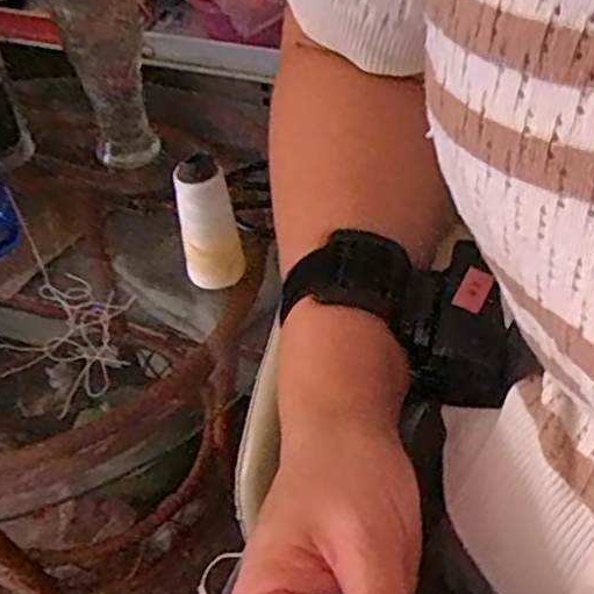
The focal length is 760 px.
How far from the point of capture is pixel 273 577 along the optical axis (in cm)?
24.8

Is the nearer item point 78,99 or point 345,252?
point 345,252

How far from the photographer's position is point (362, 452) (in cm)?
26.5

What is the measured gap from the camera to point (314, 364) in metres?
0.302

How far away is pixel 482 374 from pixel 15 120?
24.37 inches

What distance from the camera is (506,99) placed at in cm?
19.2

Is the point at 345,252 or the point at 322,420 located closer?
the point at 322,420

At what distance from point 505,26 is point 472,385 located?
0.532ft

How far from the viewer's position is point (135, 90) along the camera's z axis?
69.6 cm

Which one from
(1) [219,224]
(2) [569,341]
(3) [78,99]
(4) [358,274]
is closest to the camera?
(2) [569,341]

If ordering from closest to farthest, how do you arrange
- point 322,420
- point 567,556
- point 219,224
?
point 567,556, point 322,420, point 219,224

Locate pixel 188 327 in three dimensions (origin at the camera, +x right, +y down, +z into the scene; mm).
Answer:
(-155, 45, 1115)

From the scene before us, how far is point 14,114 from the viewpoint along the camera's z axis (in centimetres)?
78.0

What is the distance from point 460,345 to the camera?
31.6cm

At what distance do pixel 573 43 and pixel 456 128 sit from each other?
46mm

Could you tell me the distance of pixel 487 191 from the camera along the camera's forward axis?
0.686 ft

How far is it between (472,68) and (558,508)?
0.148 metres

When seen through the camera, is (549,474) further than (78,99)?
No

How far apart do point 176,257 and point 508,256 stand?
0.932 meters

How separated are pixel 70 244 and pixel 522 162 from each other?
824 millimetres

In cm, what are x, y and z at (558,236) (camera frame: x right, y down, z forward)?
(6.8, -1.6, 19.3)

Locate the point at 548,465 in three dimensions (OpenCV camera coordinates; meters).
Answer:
(0.087, 0.058, 0.254)

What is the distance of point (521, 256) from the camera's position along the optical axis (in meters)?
0.208
